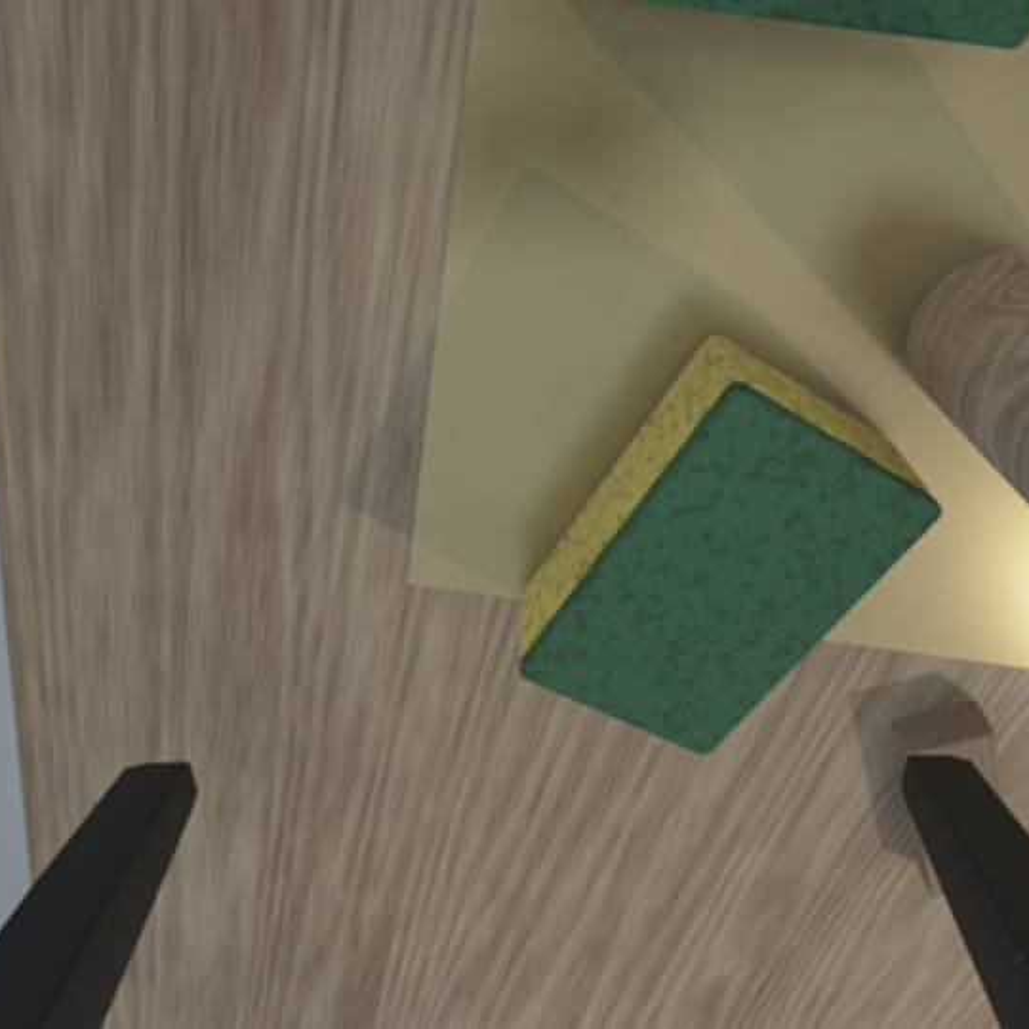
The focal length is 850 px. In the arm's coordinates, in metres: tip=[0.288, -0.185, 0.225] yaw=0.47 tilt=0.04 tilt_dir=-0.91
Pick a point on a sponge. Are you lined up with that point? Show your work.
Sponge: pixel (719, 551)
Where the gripper would land: (547, 344)
Offset right in the image ≈ 0.043 m
Offset up in the image ≈ -0.041 m
Image right, in the arm's axes = (cos(yaw), sin(yaw)) = (cos(0.47), sin(0.47)) = (0.892, 0.453)
Image up, in the arm's axes = (-sin(yaw), cos(yaw)) = (-0.453, 0.892)
Move = offset right × image right + offset up × image up = 0.043 × (0.892, 0.453) + (-0.041) × (-0.453, 0.892) = (0.057, -0.017) m
Goal = tip + move = (0.288, -0.185) + (0.057, -0.017) = (0.345, -0.202) m
Distance to move = √(0.057² + (-0.017)²) = 0.059 m
Lined up (within 0.02 m)? 0.059 ≥ 0.02, so no
